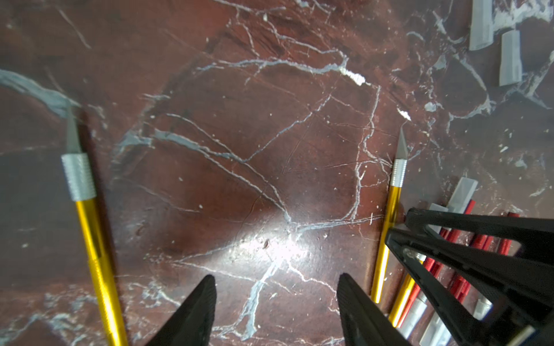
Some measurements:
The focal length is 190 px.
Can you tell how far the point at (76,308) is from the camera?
Roughly 10.0 cm from the viewpoint.
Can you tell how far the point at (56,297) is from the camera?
Roughly 9.6 cm from the viewpoint.
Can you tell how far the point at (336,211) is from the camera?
Roughly 14.1 cm from the viewpoint.
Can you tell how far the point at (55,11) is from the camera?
Roughly 8.0 cm from the viewpoint.
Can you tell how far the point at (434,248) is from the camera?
Roughly 11.9 cm from the viewpoint.
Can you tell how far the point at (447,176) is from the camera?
Roughly 17.5 cm from the viewpoint.
